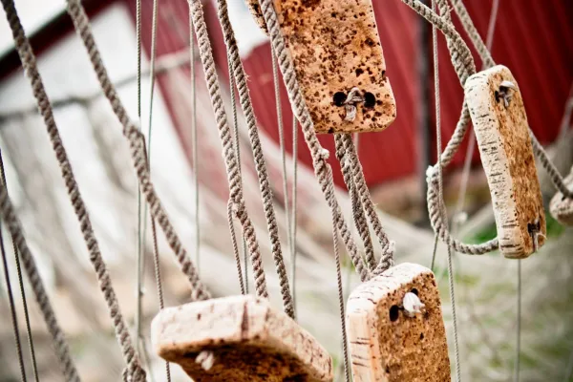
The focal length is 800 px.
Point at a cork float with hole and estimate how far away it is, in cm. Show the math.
Position in the image: (507, 160)
Endpoints: (488, 69), (526, 256)
Size in the image = √((526 − 488)² + (256 − 69)²) = 191 px
Real size ≈ 12.5 cm
Distance from the camera = focal length × real size ÷ size in the image = 800 × 12.5 ÷ 191 = 52.4 cm
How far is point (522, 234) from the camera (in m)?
0.52
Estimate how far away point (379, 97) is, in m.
0.49
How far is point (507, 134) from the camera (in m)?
0.52
